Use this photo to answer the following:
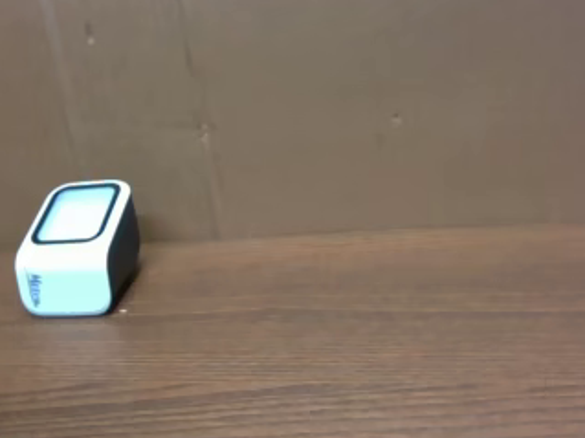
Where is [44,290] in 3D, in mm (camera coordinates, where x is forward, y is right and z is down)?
(510, -220, 63)

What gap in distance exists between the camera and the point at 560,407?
1.194ft

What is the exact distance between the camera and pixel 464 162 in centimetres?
59.3

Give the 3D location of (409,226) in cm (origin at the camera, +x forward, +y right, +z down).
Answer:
(62.5, 11.9, 0.9)

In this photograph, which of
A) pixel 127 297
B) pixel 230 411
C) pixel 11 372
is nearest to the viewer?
pixel 230 411

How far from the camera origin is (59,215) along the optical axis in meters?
0.546

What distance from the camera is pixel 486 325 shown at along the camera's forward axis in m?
0.452

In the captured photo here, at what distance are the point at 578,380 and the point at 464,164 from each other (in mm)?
260

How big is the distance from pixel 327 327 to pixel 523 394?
151 mm

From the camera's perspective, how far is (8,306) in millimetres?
549

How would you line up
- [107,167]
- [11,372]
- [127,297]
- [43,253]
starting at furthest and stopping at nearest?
[107,167]
[127,297]
[43,253]
[11,372]

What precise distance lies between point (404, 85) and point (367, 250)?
159 mm

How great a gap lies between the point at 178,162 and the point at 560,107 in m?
0.370

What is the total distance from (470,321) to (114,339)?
28.3cm

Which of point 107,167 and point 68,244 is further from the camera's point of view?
point 107,167

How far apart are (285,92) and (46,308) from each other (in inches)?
11.94

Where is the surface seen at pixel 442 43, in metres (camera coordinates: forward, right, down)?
(0.556, 0.133, -0.157)

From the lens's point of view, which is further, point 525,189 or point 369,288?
point 525,189

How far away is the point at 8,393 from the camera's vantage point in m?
0.423

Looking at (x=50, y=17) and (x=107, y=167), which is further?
(x=107, y=167)

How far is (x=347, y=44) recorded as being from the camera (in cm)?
56.6

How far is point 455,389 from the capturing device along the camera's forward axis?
386 mm

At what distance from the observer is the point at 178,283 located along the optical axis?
56.4 centimetres
